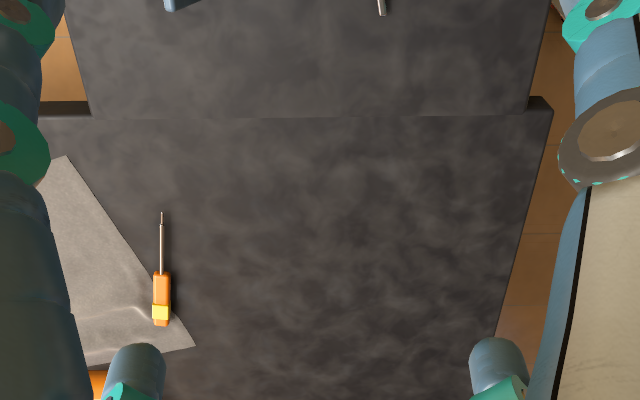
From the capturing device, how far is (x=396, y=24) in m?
0.482

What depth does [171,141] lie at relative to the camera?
547mm

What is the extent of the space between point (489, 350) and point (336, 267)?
50.2 cm

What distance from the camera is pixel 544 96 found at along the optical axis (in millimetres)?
1323

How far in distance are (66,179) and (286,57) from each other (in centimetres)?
27.6

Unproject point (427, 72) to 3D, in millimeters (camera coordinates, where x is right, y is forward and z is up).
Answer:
(103, 509, 123)

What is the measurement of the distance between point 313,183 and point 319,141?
0.171ft

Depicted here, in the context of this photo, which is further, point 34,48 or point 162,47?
point 162,47

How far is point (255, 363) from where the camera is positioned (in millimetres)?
750

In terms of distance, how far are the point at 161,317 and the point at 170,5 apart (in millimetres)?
456

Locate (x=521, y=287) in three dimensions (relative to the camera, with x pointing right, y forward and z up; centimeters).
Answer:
(64.7, 169.7, -28.1)

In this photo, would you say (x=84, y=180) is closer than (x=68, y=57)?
Yes

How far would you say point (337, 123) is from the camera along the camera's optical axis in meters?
0.538

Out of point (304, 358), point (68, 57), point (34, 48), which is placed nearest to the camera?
point (34, 48)

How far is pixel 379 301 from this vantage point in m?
0.683

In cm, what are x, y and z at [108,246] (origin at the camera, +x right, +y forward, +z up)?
(-24.9, 62.3, -5.5)

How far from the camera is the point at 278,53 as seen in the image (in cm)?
49.6

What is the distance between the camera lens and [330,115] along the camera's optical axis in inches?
20.98

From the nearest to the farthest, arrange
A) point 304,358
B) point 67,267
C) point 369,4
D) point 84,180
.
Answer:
point 369,4, point 84,180, point 67,267, point 304,358

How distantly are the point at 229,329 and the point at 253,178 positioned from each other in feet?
0.800

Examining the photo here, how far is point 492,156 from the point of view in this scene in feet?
1.847

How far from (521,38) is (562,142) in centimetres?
47.4

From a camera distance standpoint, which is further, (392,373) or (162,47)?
(392,373)
